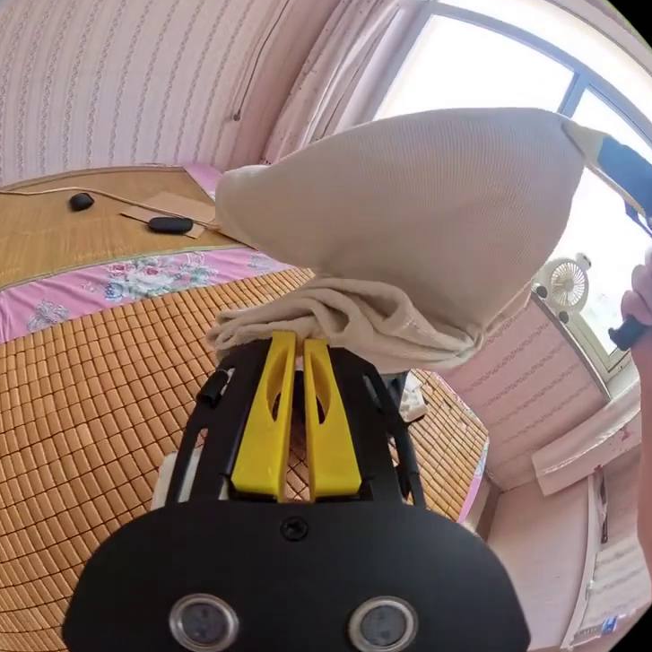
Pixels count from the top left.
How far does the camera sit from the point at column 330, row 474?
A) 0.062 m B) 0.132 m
A
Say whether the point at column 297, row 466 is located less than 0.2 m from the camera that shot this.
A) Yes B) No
B
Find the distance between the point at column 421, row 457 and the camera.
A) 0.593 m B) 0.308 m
A
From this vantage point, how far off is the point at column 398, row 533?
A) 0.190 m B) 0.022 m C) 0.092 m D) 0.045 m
D
